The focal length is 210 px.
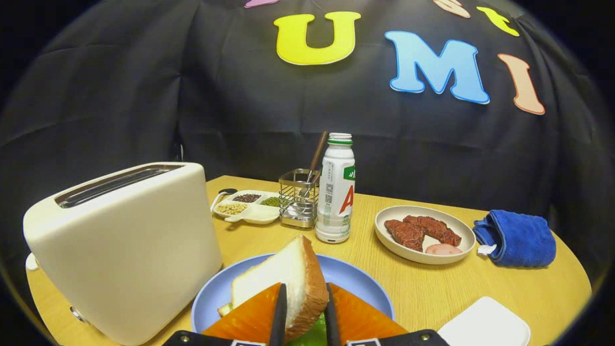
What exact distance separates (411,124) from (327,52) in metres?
0.383

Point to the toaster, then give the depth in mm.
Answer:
(127,245), 109 mm

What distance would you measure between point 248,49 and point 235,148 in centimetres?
44.4

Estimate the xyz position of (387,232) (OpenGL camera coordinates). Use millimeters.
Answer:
(159, -131, -386)

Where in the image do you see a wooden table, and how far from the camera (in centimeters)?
[441,291], 20.8 centimeters

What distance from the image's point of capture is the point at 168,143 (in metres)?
0.745

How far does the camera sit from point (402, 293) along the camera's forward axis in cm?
22.0

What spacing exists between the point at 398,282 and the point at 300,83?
2.192 feet

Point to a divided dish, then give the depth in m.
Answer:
(248, 207), 0.449 m

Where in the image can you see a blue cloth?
[516,238]

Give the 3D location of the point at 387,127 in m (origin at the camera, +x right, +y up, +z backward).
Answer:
(0.241, 0.164, -0.611)

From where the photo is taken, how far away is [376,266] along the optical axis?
28.6 cm

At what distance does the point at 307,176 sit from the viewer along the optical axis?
0.483 m

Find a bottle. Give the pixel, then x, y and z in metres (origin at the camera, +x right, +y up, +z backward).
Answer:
(338,188), at (0.048, -0.027, -0.332)

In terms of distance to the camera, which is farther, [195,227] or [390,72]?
[390,72]

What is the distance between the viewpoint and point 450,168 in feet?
1.865

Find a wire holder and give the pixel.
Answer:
(298,198)

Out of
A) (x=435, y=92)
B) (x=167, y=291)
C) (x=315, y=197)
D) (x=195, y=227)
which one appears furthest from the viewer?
(x=435, y=92)

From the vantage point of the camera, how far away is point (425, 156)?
590 millimetres

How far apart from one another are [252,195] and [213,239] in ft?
0.982

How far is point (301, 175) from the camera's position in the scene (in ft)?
1.593

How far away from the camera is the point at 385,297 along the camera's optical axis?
0.597ft

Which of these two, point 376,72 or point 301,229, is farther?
point 376,72
